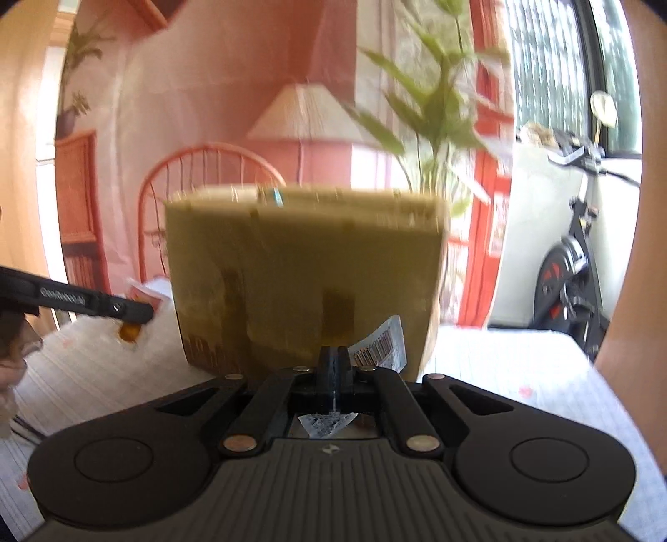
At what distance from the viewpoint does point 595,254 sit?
99.0 centimetres

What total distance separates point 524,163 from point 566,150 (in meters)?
0.40

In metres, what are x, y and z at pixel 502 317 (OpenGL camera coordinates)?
(0.979, -0.227, -1.581)

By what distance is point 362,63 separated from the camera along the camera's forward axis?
0.55 metres

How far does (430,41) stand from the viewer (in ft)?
1.71

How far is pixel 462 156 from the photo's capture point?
2.008 ft

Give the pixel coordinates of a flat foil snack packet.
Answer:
(382,343)

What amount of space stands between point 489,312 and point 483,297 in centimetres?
5.2

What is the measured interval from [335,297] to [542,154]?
1650 mm

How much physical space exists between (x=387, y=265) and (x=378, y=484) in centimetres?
19.5

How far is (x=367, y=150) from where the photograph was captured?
61.8cm

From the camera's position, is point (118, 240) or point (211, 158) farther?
point (118, 240)

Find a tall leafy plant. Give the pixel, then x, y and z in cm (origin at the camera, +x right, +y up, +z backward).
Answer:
(438, 116), at (23.4, 34.9, -58.4)

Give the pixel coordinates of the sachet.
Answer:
[129, 331]

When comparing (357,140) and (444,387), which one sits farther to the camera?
(357,140)

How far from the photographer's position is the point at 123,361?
369 millimetres

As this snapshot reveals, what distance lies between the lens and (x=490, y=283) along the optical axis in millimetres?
709

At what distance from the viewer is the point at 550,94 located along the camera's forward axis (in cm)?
129.9

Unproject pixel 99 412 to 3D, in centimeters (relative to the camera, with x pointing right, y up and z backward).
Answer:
(-27.4, -16.0, -26.9)

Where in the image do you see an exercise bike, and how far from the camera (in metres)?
(571,259), 1.016 metres

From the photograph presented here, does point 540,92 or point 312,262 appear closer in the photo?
point 312,262
